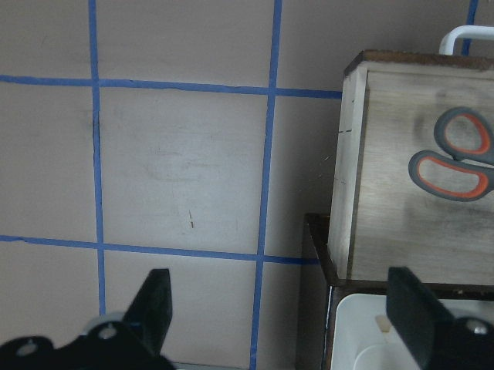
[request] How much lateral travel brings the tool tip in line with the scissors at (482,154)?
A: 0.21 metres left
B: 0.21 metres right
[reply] B: 0.21 metres right
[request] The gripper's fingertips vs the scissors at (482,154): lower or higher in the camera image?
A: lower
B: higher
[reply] A: lower
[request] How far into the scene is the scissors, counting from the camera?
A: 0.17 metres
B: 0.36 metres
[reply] B: 0.36 metres
